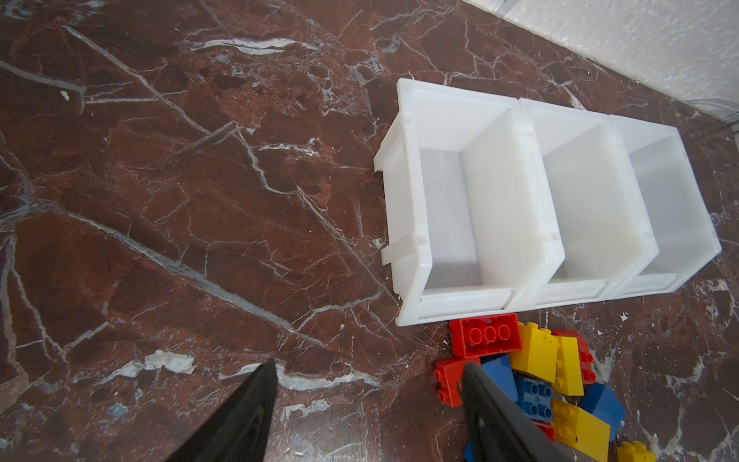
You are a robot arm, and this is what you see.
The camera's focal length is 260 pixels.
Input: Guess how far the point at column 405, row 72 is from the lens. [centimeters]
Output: 31.6 cm from the camera.
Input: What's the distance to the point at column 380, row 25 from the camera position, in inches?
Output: It's roughly 12.7 in from the lens.
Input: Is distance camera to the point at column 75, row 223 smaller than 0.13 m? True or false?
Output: False.
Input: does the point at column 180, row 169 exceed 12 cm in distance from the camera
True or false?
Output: True.
